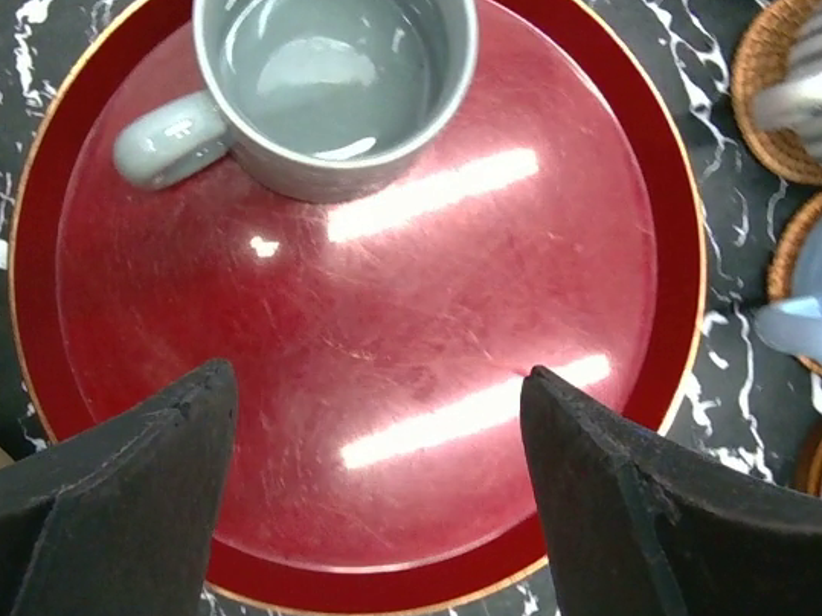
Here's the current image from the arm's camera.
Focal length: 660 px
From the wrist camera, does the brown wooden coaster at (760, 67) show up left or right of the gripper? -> right
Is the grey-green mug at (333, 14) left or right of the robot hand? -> left
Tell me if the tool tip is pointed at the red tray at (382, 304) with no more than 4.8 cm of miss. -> No
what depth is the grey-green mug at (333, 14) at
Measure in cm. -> 28.2
